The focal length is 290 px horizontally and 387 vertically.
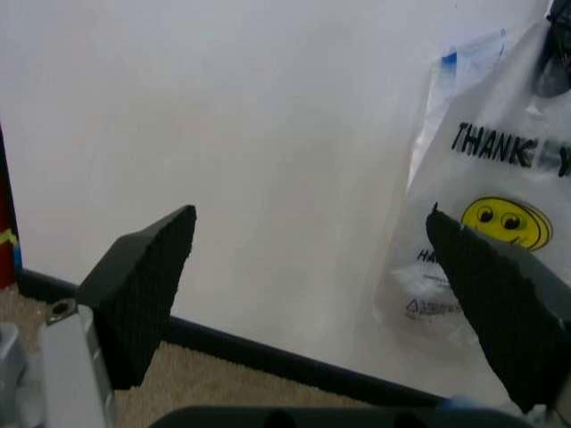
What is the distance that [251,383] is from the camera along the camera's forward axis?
56.7 centimetres

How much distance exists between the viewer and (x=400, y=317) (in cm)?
45.4

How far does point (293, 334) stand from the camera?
562 mm

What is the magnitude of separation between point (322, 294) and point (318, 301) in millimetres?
14

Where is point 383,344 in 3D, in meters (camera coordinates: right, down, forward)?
(0.186, 0.187, 0.553)

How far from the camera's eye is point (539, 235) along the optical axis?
416 millimetres

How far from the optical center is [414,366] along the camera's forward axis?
0.57m

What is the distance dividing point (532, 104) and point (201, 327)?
1.962 feet

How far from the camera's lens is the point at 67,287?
0.56 meters

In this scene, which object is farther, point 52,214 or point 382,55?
point 52,214

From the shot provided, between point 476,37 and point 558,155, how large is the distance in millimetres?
164

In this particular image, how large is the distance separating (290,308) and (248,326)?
0.09m

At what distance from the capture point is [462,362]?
1.816ft

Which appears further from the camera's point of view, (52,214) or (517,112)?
(52,214)

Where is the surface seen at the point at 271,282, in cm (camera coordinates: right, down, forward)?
(-2.5, 9.3, 52.7)

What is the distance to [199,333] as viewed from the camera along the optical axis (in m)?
0.57

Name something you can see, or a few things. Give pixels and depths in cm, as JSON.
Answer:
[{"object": "hanging bag", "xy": [486, 177], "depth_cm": 41.6}]
